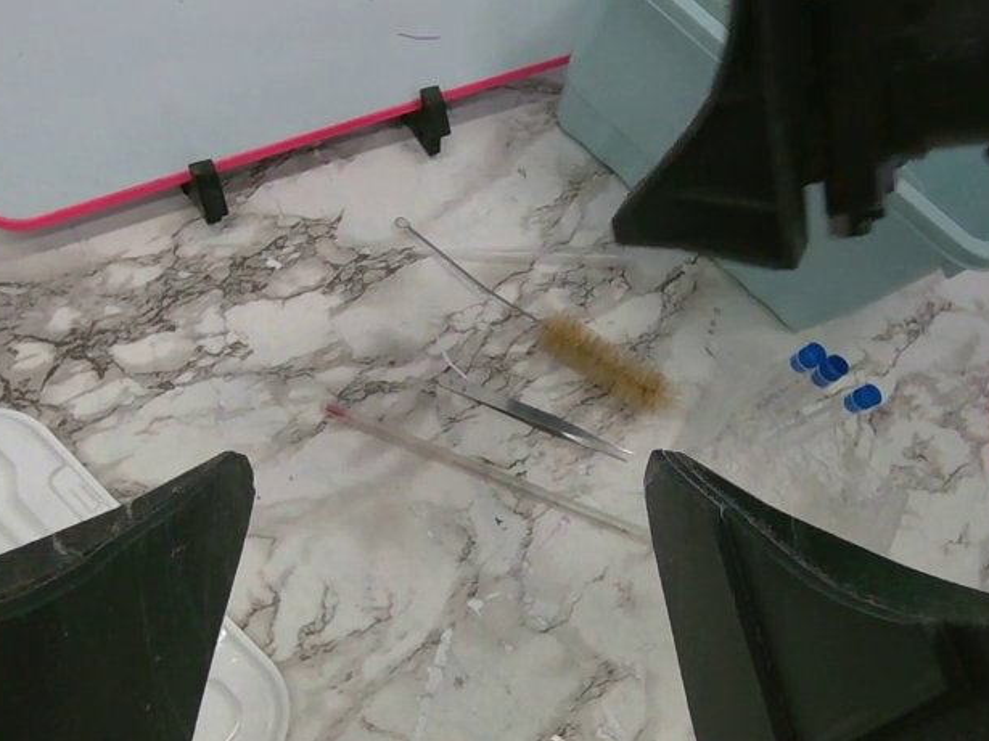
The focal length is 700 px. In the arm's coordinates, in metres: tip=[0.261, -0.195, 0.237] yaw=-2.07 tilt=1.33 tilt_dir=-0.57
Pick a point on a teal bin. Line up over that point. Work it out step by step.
Teal bin: at (647, 57)
Spot straight below the gripper: (344, 607)
Offset right in the image ≈ 0.140 m
Offset up in the image ≈ 0.302 m
Image right, in the arm's axes = (cos(yaw), sin(yaw)) = (cos(-2.07), sin(-2.07)) = (-0.479, -0.878)
Image up, in the arm's axes = (-sin(yaw), cos(yaw)) = (0.878, -0.479)
Move = offset right × image right + offset up × image up = 0.140 × (-0.479, -0.878) + 0.302 × (0.878, -0.479) = (0.198, -0.268) m
Target = tip + move = (0.261, -0.195) + (0.198, -0.268) = (0.459, -0.463) m
Length of the move = √(0.198² + (-0.268)²) = 0.333 m
Lined up already (within 0.02 m)? 0.333 ≥ 0.02, so no
